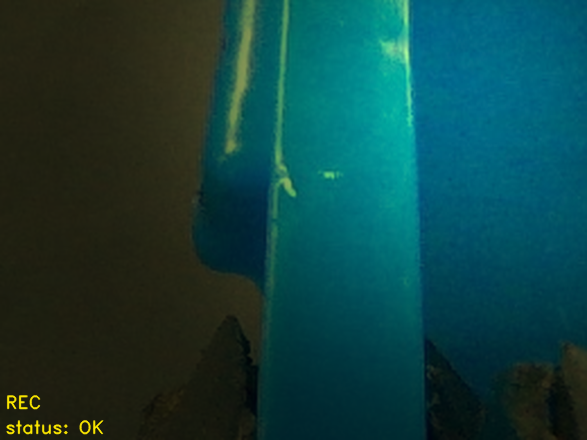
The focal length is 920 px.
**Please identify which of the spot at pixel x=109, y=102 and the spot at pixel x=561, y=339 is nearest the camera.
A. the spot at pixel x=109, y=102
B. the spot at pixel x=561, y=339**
B.

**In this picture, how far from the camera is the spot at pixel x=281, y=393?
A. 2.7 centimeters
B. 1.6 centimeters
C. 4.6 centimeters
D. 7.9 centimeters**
D.

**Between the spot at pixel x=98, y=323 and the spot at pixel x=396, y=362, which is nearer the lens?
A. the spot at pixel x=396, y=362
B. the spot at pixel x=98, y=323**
A.

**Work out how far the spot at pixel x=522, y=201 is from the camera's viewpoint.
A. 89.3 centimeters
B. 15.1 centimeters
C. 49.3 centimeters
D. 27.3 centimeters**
D.

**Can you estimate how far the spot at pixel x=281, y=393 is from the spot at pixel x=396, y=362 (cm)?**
1.1 centimeters

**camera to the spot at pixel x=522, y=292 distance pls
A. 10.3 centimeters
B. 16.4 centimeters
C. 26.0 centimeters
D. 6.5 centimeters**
C.

